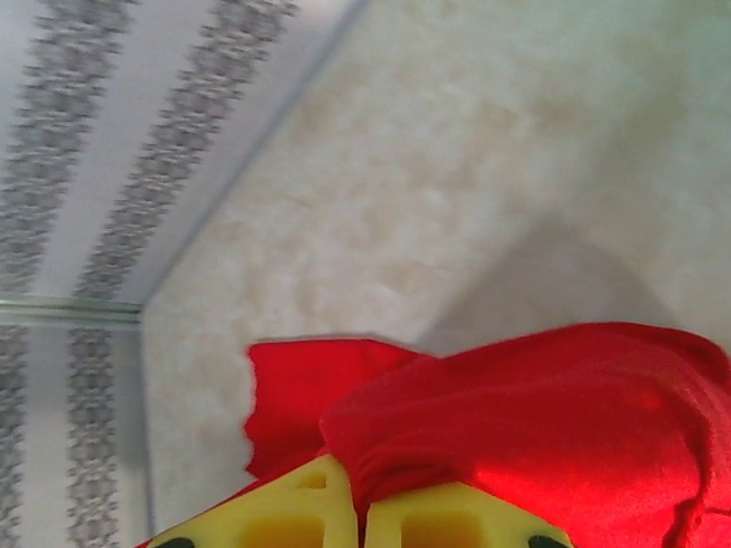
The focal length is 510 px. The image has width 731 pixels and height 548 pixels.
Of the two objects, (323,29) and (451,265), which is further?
(323,29)

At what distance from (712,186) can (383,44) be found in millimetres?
300

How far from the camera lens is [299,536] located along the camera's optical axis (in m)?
0.070

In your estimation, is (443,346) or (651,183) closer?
(651,183)

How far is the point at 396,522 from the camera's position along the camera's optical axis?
0.221 feet

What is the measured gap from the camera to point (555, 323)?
0.990ft

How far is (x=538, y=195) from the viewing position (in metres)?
0.320

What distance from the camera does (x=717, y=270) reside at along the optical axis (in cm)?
24.3

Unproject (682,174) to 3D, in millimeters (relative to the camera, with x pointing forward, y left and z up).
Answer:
(259, -158, 50)

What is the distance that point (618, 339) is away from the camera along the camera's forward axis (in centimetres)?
26.3

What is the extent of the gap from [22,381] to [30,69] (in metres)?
0.530

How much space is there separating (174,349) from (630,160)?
666mm

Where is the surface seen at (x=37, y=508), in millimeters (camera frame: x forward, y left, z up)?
(731, 491, -350)

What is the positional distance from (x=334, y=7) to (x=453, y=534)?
0.539 metres

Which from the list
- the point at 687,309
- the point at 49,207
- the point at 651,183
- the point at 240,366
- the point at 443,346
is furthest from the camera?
the point at 49,207

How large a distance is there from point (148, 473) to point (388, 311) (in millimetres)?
623

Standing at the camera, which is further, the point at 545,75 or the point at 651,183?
the point at 545,75

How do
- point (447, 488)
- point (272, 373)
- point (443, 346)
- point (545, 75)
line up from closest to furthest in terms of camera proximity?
point (447, 488) < point (545, 75) < point (443, 346) < point (272, 373)

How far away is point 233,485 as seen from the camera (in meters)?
0.573

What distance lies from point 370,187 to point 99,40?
306 mm

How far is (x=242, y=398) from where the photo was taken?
58.0 cm

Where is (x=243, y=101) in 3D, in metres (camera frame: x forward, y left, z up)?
(0.595, 0.142, 0.200)

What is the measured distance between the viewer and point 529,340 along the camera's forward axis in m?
0.300
